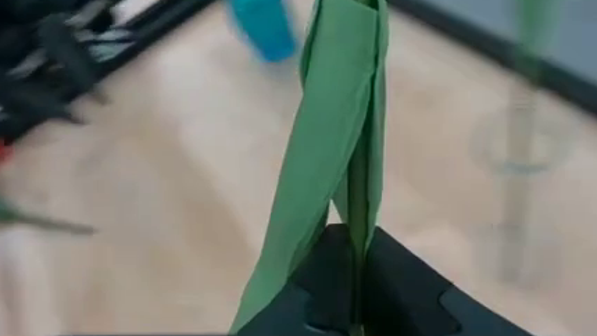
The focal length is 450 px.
The depth of the spot at [7, 4] is 364 millimetres.
Relative to the spot at [478, 306], the spot at [143, 143] is further back by 494 millimetres.
The camera sees the spot at [11, 283] at a depth of 500 millimetres.
Measured from the camera, the spot at [500, 253] is 339 millimetres away.
As for the spot at [79, 160] and the spot at [493, 111], the farther away is the spot at [79, 160].
